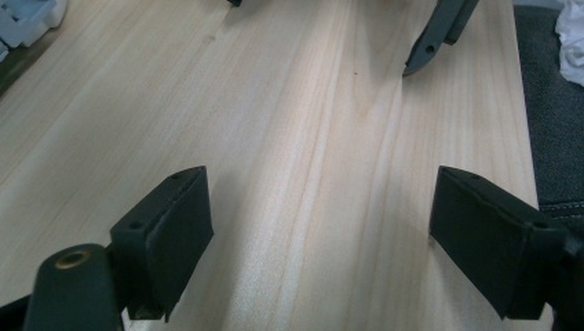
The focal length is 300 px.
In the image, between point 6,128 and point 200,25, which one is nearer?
point 6,128

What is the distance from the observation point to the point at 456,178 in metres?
0.08

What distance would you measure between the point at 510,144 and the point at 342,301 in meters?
0.10

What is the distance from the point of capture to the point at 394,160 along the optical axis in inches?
4.76

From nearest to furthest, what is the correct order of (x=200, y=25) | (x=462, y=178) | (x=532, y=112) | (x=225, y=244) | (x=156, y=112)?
(x=462, y=178), (x=225, y=244), (x=156, y=112), (x=200, y=25), (x=532, y=112)

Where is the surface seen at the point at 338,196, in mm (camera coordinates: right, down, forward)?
(17, 12, 112)

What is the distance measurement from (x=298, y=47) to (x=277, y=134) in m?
0.05

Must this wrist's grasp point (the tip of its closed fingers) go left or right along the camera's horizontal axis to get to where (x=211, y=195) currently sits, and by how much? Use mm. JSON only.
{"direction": "left", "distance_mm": 39}

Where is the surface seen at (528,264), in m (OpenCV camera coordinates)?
(0.049, 0.021, 0.062)

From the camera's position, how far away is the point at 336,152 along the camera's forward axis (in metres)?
0.12

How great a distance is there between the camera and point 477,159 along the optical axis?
0.406 feet

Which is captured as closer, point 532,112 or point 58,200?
point 58,200

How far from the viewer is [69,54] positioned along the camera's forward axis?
13.7cm

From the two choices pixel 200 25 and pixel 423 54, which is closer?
pixel 423 54

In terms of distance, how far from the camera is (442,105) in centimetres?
13.6

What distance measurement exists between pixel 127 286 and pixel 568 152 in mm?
264

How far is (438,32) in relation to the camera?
0.398 ft

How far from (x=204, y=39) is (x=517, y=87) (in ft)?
0.51

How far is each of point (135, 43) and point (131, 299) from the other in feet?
0.41

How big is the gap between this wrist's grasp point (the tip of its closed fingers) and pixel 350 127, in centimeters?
3.1

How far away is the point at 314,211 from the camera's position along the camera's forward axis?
0.359 ft

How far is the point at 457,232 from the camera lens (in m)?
0.08

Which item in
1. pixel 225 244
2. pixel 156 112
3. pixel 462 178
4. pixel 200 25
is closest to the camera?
pixel 462 178

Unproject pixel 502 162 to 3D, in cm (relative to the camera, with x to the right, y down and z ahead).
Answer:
(8.7, -0.2, 12.4)

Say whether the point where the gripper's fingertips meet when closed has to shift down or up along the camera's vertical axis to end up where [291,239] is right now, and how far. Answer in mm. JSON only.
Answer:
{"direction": "down", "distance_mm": 18}

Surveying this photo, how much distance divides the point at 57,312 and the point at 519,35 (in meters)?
0.32

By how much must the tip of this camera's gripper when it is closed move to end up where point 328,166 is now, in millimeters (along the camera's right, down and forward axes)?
(5, -7, 5)
